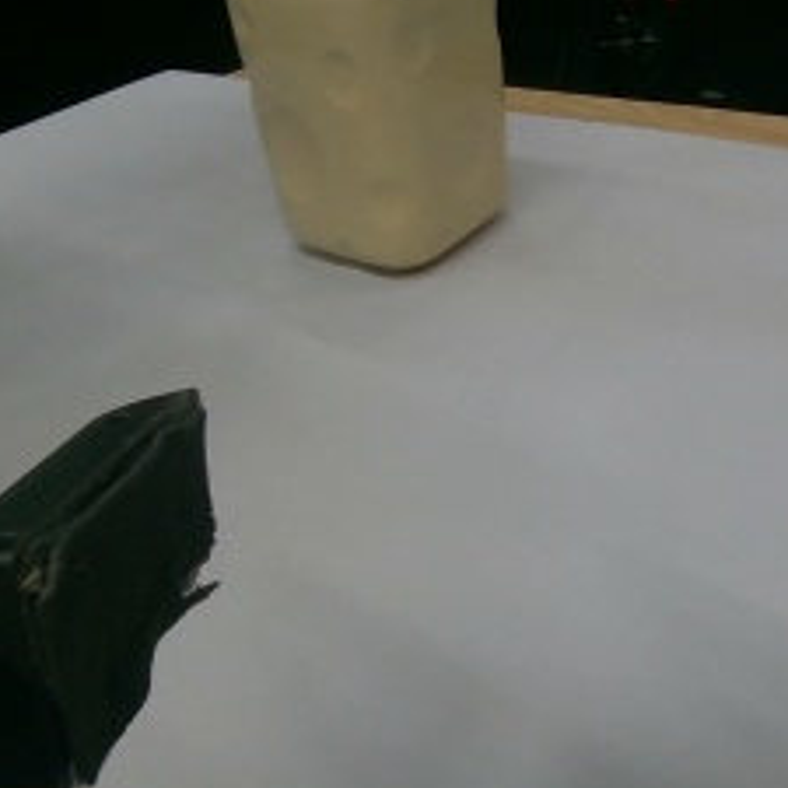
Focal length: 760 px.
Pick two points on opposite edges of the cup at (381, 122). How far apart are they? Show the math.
Real span ≈ 10.1 cm
Edge pixels: (257, 122), (506, 122)
Span in the image = 506 - 257 = 249 px
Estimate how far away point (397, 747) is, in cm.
16.1
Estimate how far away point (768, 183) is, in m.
0.349
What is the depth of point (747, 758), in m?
0.151
